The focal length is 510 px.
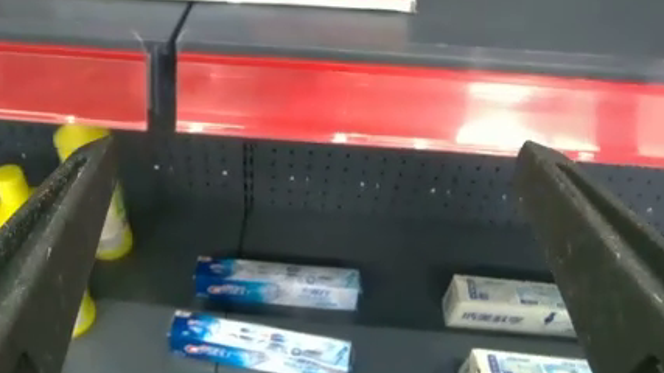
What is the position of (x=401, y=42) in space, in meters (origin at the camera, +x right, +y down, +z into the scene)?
(0.035, -0.073, 0.262)

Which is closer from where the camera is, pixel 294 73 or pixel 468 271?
pixel 294 73

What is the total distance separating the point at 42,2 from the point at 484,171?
58.6 cm

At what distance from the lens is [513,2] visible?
314mm

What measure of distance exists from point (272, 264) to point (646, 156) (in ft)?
1.442

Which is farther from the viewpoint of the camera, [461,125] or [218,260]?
[218,260]

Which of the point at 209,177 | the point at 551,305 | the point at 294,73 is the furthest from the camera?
the point at 209,177

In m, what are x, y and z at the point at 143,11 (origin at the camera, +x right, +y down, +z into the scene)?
(-0.105, -0.098, 0.274)

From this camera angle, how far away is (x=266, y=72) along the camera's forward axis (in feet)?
0.825

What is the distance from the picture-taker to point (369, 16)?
28.6 cm

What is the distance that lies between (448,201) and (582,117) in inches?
19.59

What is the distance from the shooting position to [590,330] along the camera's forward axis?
0.103m

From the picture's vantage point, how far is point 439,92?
259 millimetres

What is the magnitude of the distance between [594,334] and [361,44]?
0.189 metres

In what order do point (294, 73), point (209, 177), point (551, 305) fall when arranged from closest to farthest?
point (294, 73) → point (551, 305) → point (209, 177)

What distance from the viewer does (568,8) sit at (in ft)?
1.030

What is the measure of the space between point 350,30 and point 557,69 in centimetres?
10.4

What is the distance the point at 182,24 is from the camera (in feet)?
0.891

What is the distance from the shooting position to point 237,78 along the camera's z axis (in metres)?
0.251

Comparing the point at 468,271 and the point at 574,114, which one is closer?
the point at 574,114

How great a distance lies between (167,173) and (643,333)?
699mm

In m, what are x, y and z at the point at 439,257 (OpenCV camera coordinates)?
(0.145, 0.097, 0.716)

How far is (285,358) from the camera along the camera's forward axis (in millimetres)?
552
